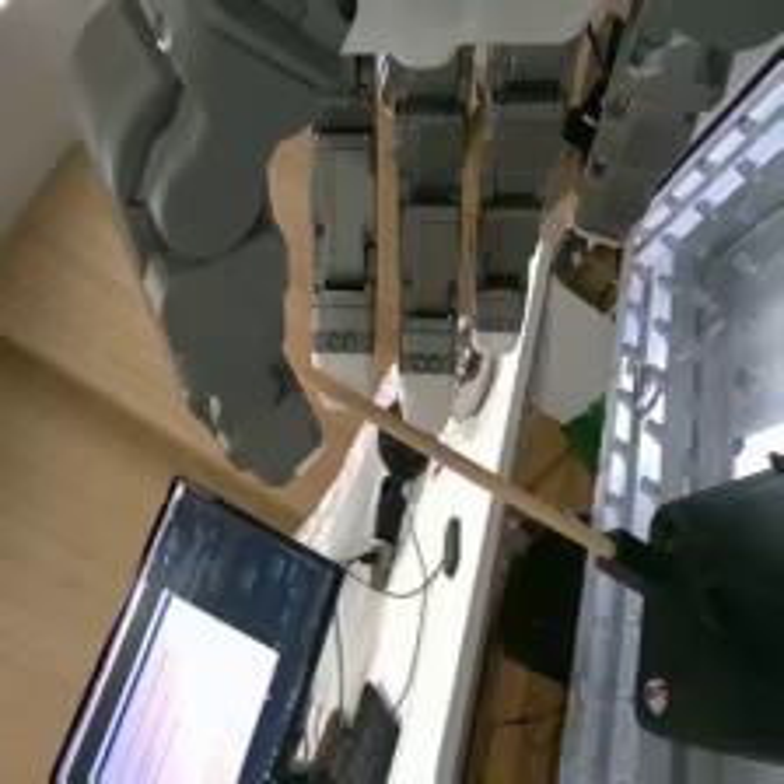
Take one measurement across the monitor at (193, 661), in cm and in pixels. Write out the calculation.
Actual size: about 31.6 cm
Edges: (116, 629), (303, 708)
Apparent size = sqrt((303 - 116)^2 + (708 - 629)^2) = 203 px
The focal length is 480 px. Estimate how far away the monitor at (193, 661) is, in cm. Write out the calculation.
Depth = focal length * actual size / apparent size = 480 * 31.6 / 203 = 74.7 cm
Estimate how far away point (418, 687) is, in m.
0.574
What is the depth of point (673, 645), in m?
0.183
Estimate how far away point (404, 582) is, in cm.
76.6
